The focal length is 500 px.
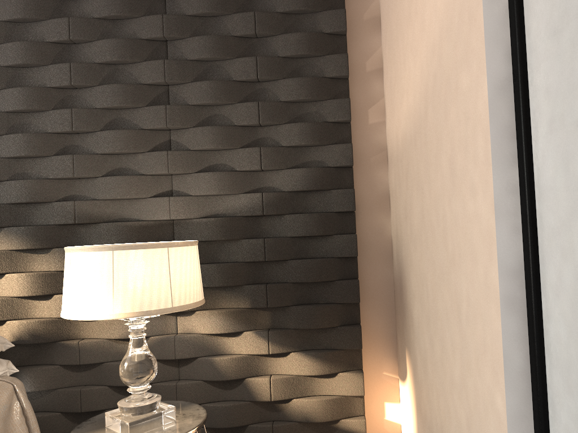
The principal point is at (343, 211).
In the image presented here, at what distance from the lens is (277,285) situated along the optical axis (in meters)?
2.14

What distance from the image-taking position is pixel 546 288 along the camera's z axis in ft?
2.38

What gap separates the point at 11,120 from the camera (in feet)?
7.05

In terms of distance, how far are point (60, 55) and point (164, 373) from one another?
146 cm

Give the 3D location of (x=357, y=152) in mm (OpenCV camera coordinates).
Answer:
(61, -269, 2260)

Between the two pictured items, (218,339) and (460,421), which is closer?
(460,421)

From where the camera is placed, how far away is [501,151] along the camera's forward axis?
2.57ft

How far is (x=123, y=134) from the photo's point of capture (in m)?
2.13

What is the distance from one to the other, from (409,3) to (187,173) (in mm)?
1210

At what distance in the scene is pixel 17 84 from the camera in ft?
7.09

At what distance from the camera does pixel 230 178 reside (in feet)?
7.06

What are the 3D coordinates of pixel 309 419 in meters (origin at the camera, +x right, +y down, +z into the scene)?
(-0.15, 0.89, 2.12)

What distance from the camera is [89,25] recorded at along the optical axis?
216cm

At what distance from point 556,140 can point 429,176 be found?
2.05ft

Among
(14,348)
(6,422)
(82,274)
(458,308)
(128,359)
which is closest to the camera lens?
(458,308)

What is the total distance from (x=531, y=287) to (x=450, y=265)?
0.36 meters

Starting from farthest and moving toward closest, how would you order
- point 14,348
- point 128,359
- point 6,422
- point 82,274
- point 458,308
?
1. point 14,348
2. point 6,422
3. point 128,359
4. point 82,274
5. point 458,308

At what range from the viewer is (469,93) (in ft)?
2.90

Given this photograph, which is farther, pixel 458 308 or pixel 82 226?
pixel 82 226

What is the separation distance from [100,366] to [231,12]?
1638 mm

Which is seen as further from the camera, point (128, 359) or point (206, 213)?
point (206, 213)

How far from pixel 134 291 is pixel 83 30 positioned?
1297mm

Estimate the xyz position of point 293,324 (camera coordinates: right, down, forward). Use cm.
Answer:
(-22, 49, 215)
